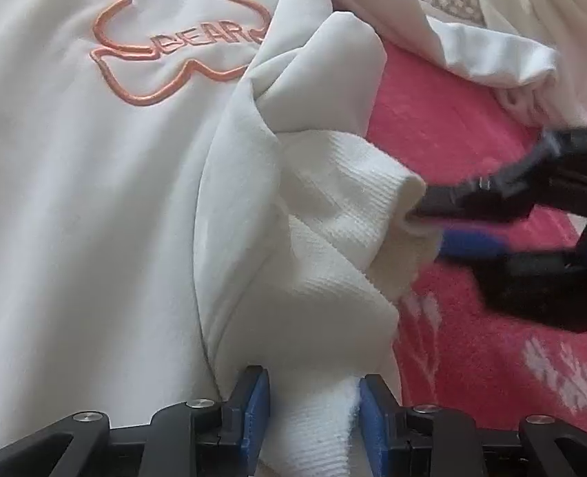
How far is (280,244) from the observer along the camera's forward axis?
0.15 metres

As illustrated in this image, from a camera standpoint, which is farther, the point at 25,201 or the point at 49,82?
the point at 49,82

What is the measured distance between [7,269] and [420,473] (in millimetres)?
129

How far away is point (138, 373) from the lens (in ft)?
0.48

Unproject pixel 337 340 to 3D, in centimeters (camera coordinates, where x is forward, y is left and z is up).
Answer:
(14.3, -1.2, -2.9)

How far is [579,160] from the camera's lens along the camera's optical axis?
0.16 metres

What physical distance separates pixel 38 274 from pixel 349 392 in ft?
0.33

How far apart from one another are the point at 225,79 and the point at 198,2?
2.85 inches

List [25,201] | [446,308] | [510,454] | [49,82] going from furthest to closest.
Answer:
[446,308]
[49,82]
[25,201]
[510,454]

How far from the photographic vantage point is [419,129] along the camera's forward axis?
32.5 centimetres

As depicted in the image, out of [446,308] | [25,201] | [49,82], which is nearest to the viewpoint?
[25,201]

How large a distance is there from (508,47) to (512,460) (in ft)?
1.50

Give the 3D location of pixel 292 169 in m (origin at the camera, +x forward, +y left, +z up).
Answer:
(0.161, 0.000, 0.022)

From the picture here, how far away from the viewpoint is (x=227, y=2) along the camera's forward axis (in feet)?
0.95

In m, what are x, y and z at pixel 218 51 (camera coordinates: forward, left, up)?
(0.253, 0.039, 0.096)

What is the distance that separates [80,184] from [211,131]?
0.07 m

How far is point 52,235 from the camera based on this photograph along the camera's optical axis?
0.15 m

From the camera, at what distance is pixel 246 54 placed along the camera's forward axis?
26.2cm

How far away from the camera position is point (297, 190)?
159 millimetres

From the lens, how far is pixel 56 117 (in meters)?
0.18

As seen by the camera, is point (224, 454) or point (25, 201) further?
point (25, 201)

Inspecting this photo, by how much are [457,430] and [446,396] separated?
0.13 m

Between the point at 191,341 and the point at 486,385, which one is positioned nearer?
the point at 191,341
